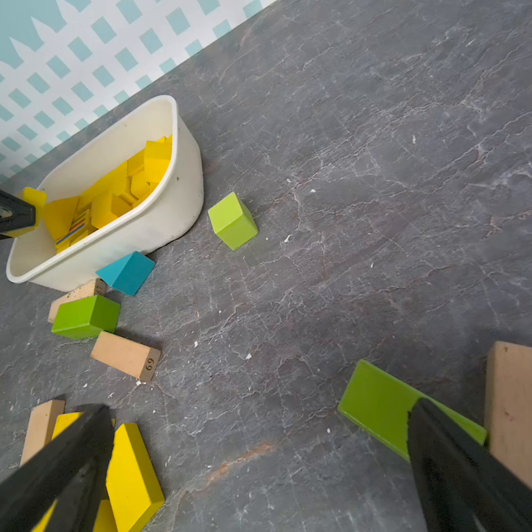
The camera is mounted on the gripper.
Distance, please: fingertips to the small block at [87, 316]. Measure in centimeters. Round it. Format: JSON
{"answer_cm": 25}
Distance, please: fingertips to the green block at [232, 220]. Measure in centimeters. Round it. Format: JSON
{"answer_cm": 18}
